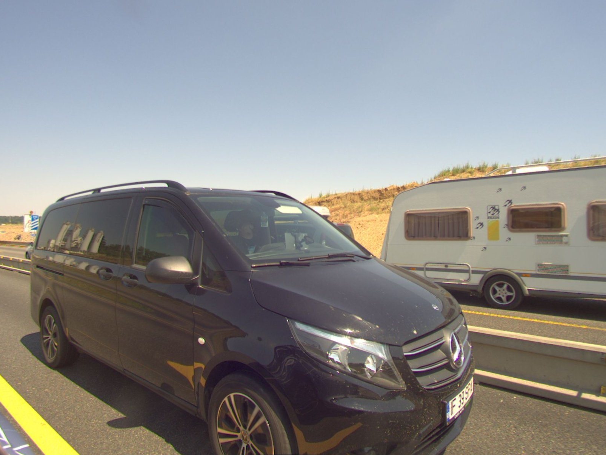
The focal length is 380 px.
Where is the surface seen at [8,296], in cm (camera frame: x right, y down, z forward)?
(-701, 159, 874)

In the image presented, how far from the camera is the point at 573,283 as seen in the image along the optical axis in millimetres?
6363

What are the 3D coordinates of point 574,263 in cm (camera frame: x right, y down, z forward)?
(445, 57, 639)

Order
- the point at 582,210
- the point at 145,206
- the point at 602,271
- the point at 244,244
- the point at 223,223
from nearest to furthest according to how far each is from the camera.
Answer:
the point at 145,206 → the point at 244,244 → the point at 223,223 → the point at 602,271 → the point at 582,210

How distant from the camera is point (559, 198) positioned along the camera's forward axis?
651 centimetres

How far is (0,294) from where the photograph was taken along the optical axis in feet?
29.8

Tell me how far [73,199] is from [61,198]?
1.18 feet

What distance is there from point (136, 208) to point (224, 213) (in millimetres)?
1038

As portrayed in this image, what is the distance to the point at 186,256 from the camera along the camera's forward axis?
4.70 metres

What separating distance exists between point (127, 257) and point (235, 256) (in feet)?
5.19

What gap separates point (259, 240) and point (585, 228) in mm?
5414

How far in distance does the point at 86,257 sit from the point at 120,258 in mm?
346

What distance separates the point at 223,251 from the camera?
3.69m

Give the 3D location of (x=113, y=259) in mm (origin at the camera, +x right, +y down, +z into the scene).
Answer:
(-2174, 349, 4228)

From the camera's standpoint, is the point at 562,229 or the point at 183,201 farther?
the point at 562,229

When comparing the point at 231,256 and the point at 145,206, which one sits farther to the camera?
the point at 145,206

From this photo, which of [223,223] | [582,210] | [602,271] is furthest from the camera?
[582,210]

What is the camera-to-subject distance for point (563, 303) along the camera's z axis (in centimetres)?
650

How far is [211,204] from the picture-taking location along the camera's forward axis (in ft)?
15.5

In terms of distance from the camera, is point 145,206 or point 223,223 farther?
point 223,223

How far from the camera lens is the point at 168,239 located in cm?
467

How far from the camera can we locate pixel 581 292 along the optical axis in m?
6.31

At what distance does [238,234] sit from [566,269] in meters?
5.53
